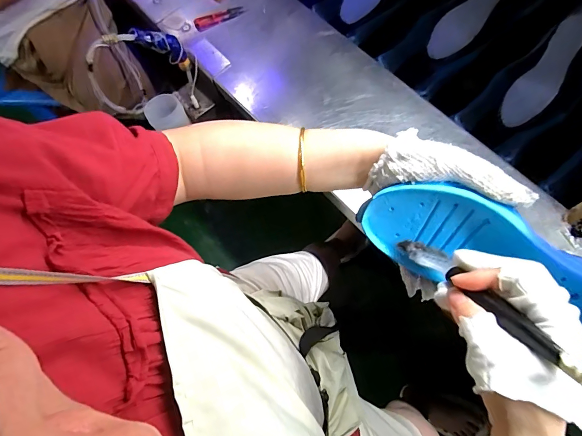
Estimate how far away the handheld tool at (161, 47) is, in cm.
63.2
